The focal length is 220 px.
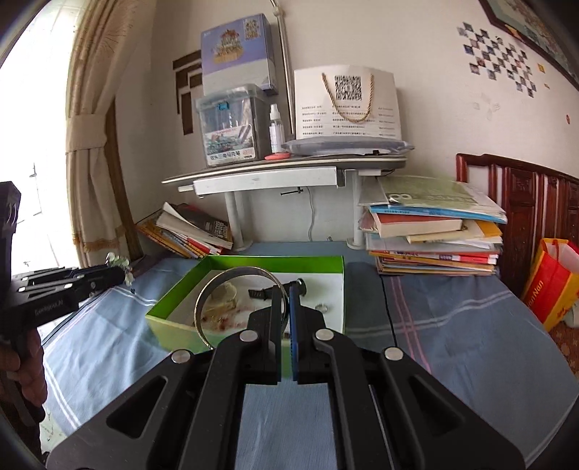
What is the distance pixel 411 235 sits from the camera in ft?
1.17

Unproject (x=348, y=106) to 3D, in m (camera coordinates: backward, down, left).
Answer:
(-0.407, -0.277, -0.133)

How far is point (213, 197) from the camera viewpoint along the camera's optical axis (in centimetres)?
68.6

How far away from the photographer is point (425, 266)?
1.268 feet

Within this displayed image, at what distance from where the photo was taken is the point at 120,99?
44.7 centimetres

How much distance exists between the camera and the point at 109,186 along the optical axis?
1.471 ft

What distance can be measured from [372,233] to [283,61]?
51.6 cm

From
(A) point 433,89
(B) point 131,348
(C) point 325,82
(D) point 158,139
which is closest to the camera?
(B) point 131,348

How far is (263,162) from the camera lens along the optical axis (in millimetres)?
350

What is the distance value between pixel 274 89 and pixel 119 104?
1.589 feet

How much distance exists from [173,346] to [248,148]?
0.41m

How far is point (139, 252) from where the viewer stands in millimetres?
587

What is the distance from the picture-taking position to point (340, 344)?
7.2 centimetres

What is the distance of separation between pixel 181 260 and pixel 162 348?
332 mm

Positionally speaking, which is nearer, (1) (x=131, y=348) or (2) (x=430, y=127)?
(1) (x=131, y=348)

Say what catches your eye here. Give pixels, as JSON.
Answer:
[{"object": "silver bangle", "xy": [210, 289]}]

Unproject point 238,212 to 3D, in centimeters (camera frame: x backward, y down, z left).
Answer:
(-68.1, -7.0, 14.8)

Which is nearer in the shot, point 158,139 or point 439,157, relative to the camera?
point 439,157
